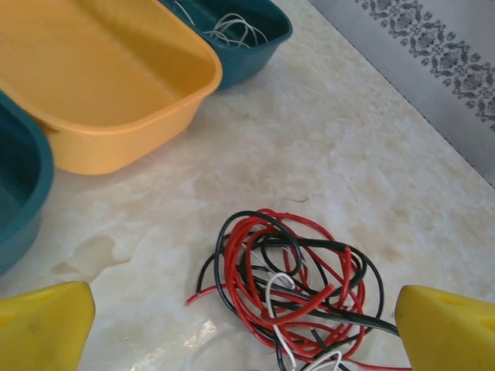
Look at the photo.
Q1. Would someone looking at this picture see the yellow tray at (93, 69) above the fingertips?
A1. yes

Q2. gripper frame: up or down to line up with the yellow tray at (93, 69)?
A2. up

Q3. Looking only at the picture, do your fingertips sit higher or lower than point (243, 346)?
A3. higher

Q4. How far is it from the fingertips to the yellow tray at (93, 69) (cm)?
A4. 27.3 cm

